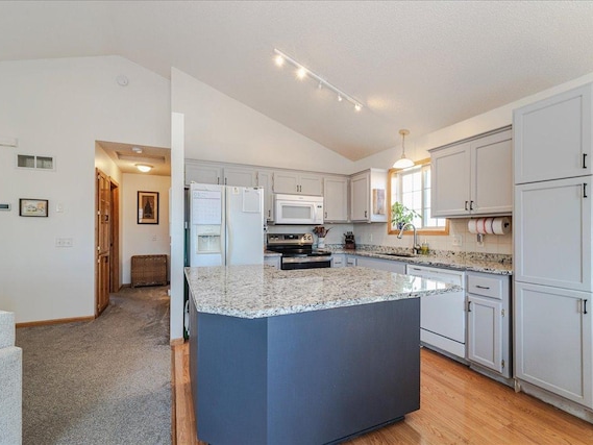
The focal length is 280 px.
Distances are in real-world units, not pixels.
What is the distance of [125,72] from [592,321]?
17.9ft

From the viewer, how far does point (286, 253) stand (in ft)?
13.2

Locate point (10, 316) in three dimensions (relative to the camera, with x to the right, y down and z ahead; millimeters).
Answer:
(-1396, 458, 1333)

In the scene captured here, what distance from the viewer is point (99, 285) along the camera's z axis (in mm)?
3994

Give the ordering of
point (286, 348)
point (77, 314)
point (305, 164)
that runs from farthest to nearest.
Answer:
point (305, 164) → point (77, 314) → point (286, 348)

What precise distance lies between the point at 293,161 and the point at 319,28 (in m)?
2.30

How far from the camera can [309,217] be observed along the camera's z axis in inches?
168

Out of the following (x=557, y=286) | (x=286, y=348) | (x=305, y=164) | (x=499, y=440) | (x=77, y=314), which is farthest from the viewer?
(x=305, y=164)

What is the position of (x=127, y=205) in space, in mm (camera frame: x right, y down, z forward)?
(-3598, -355, 5893)

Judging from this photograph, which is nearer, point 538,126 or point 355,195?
point 538,126

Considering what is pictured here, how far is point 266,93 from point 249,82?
258 mm

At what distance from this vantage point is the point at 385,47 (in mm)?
2548

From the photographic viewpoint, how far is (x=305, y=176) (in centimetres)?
447

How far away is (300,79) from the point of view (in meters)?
3.39

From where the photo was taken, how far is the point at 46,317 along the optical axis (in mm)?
3519

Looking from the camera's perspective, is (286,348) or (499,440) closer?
(286,348)

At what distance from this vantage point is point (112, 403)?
1.94 m

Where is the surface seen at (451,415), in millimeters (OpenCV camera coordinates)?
(1020, 1273, 1913)

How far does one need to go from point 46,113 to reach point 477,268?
5.19 metres

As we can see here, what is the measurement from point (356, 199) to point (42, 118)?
174 inches

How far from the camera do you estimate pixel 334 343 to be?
1.50m

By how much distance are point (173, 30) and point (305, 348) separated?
140 inches

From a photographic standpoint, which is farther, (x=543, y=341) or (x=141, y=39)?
(x=141, y=39)
